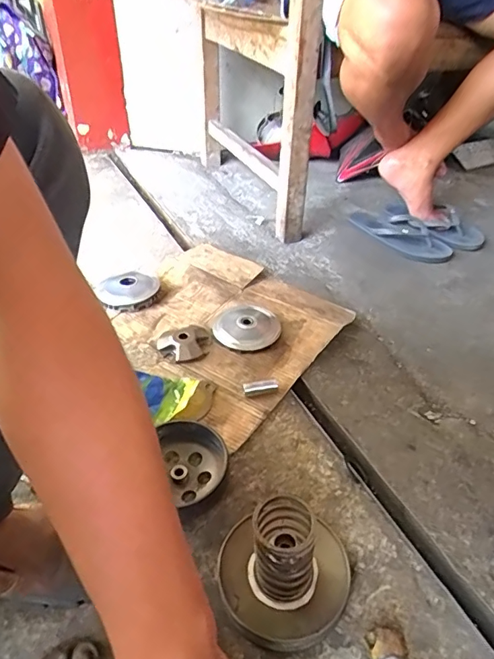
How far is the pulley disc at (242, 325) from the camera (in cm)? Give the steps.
Edges: (211, 328), (281, 328)
Physical size: about 12.0 cm
Size in the image = 281 - 211 = 70 px
Focal length: about 490 px
Depth = focal length * physical size / size in the image = 490 * 12.0 / 70 = 84.0 cm
